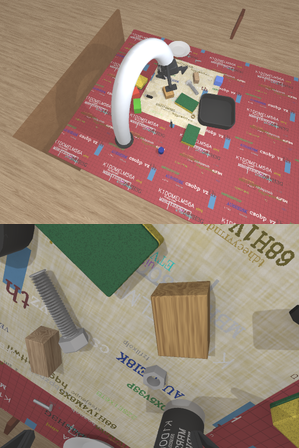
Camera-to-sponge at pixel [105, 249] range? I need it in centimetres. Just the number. 20.5
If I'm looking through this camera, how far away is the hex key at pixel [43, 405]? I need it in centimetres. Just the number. 40.5
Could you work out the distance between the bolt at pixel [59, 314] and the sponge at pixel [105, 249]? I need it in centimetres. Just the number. 9.9
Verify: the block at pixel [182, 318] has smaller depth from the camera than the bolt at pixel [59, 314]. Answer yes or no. yes
